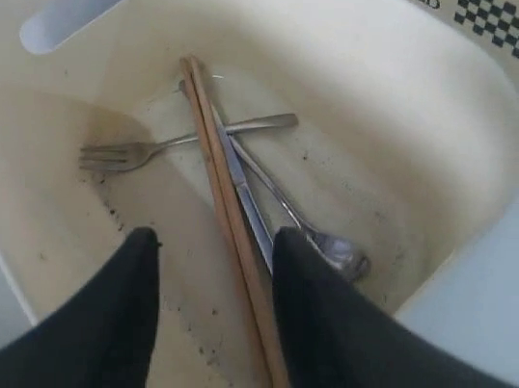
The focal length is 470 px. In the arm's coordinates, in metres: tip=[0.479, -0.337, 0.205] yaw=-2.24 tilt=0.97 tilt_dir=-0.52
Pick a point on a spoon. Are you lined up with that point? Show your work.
Spoon: at (340, 257)
Where the gripper would land, going straight down: (278, 367)
Gap right in the image ~ 0.041 m
Gap up in the image ~ 0.055 m
Image right, in the arm's axes = (cos(yaw), sin(yaw)) = (cos(-2.24), sin(-2.24)) = (-0.620, -0.784)
Image up, in the arm's axes = (-sin(yaw), cos(yaw)) = (0.784, -0.620)
Move = gap right * image right + gap up * image up = 0.041 * (-0.620, -0.784) + 0.055 * (0.784, -0.620) = (0.018, -0.066) m
Target = tip + move = (0.479, -0.337) + (0.018, -0.066) = (0.497, -0.403) m
Length of the move = sqrt(0.018**2 + (-0.066)**2) = 0.068 m
Lined up (within 0.02 m)? 0.068 >= 0.02, so no
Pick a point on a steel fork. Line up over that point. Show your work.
Steel fork: at (134, 155)
Where the gripper would land, going straight down: (278, 367)
Gap right in the image ~ -0.094 m
Gap up in the image ~ 0.143 m
Image right, in the arm's axes = (cos(yaw), sin(yaw)) = (cos(-2.24), sin(-2.24)) = (-0.620, -0.784)
Image up, in the arm's axes = (-sin(yaw), cos(yaw)) = (0.784, -0.620)
Move = gap right * image right + gap up * image up = -0.094 * (-0.620, -0.784) + 0.143 * (0.784, -0.620) = (0.170, -0.015) m
Target = tip + move = (0.479, -0.337) + (0.170, -0.015) = (0.649, -0.352) m
Length of the move = sqrt(0.170**2 + (-0.015)**2) = 0.171 m
Already lined up (within 0.02 m)? 0.171 >= 0.02, so no
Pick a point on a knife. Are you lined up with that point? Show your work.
Knife: at (242, 186)
Where the gripper would land, going straight down: (278, 367)
Gap right in the image ~ -0.013 m
Gap up in the image ~ 0.104 m
Image right, in the arm's axes = (cos(yaw), sin(yaw)) = (cos(-2.24), sin(-2.24)) = (-0.620, -0.784)
Image up, in the arm's axes = (-sin(yaw), cos(yaw)) = (0.784, -0.620)
Move = gap right * image right + gap up * image up = -0.013 * (-0.620, -0.784) + 0.104 * (0.784, -0.620) = (0.090, -0.054) m
Target = tip + move = (0.479, -0.337) + (0.090, -0.054) = (0.569, -0.391) m
Length of the move = sqrt(0.090**2 + (-0.054)**2) = 0.105 m
Lined up (within 0.02 m)? 0.105 >= 0.02, so no
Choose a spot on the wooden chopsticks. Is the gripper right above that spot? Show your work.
Wooden chopsticks: at (212, 158)
Where the gripper would land, going straight down: (278, 367)
Gap right in the image ~ -0.033 m
Gap up in the image ~ 0.129 m
Image right, in the arm's axes = (cos(yaw), sin(yaw)) = (cos(-2.24), sin(-2.24)) = (-0.620, -0.784)
Image up, in the arm's axes = (-sin(yaw), cos(yaw)) = (0.784, -0.620)
Move = gap right * image right + gap up * image up = -0.033 * (-0.620, -0.784) + 0.129 * (0.784, -0.620) = (0.122, -0.054) m
Target = tip + move = (0.479, -0.337) + (0.122, -0.054) = (0.601, -0.391) m
Length of the move = sqrt(0.122**2 + (-0.054)**2) = 0.133 m
Lined up (within 0.02 m)? 0.133 >= 0.02, so no
